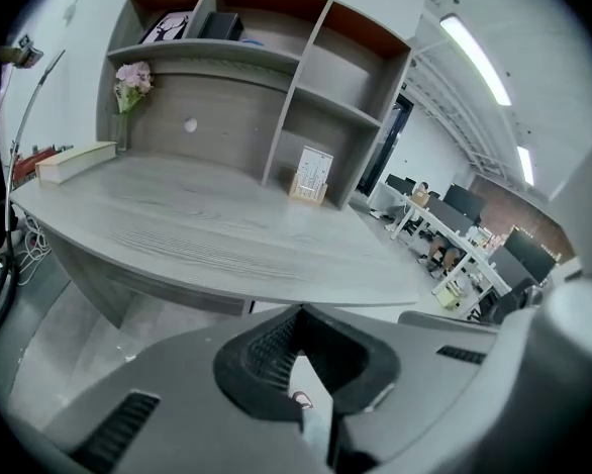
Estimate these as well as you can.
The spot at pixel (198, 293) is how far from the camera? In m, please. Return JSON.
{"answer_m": 0.514}
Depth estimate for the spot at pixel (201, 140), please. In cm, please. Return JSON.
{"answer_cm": 41.3}
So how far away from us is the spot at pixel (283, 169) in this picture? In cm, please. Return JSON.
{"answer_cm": 50.0}
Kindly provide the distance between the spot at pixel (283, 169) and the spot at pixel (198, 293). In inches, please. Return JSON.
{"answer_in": 22.2}
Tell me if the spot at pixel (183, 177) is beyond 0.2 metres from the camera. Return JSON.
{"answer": true}
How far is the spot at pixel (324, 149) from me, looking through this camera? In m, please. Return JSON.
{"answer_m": 0.470}
